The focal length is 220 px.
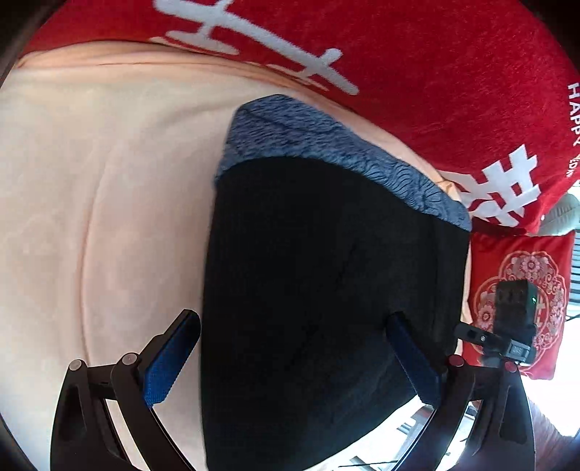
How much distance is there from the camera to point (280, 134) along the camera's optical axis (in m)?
0.090

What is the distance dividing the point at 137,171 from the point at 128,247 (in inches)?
1.98

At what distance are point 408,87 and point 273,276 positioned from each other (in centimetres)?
17.8

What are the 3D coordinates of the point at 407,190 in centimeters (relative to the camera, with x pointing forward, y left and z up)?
(14.3, -8.5, 4.2)

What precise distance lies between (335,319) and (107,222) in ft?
0.487

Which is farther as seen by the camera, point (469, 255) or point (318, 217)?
point (469, 255)

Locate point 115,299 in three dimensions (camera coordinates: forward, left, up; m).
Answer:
(0.113, 0.114, -0.034)

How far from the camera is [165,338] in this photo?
8.0 centimetres

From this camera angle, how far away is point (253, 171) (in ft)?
0.296

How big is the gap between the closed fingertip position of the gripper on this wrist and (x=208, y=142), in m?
0.127

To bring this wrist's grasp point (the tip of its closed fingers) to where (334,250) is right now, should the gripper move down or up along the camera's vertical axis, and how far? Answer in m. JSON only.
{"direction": "up", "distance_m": 0.034}

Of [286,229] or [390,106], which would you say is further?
[390,106]

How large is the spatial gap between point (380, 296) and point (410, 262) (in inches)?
1.59

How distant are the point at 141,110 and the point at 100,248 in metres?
0.100

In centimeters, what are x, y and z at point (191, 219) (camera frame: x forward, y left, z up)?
(13.9, 6.5, 1.9)

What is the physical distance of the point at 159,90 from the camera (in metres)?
0.115

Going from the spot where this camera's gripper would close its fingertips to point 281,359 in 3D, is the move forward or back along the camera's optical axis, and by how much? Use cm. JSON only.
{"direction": "back", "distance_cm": 4.3}

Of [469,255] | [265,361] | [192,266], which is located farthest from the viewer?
[469,255]

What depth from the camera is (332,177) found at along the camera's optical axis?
0.317 feet

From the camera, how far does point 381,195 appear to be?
117mm

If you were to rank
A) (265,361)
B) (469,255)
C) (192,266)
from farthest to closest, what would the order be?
1. (469,255)
2. (192,266)
3. (265,361)

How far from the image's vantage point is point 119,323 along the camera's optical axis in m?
0.113

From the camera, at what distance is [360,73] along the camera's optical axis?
122 mm

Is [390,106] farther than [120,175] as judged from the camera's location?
Yes

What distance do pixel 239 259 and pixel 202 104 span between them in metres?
0.129

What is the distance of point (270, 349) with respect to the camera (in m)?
0.086

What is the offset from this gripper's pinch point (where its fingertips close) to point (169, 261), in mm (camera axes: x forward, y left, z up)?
(2, 77, 26)
